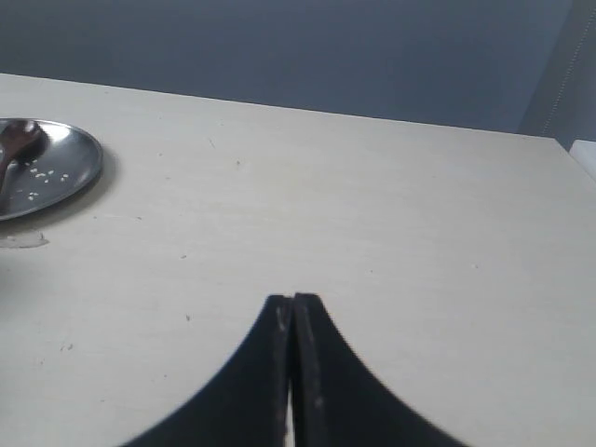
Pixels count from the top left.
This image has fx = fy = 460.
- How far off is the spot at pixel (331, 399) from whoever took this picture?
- 3 inches.
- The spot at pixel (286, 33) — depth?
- 32 inches.
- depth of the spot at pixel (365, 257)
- 16 inches.
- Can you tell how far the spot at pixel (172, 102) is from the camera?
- 25 inches.
